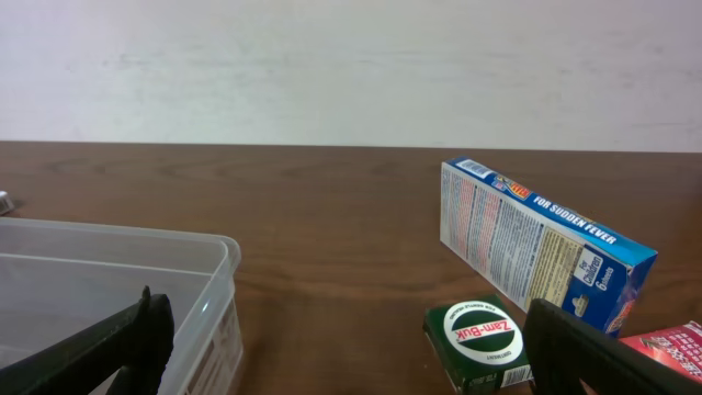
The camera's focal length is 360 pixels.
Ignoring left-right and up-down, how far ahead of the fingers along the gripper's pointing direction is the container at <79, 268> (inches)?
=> around 5.8 in
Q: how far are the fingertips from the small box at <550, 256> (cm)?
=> around 22.2 cm
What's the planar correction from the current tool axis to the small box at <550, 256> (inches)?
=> right: 5.8 in / down: 3.0 in
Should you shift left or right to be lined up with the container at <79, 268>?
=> left
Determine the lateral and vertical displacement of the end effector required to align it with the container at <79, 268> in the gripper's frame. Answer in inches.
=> left: 8.1 in / down: 3.6 in
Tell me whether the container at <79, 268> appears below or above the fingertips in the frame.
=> above
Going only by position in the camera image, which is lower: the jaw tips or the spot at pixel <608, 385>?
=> the spot at pixel <608, 385>
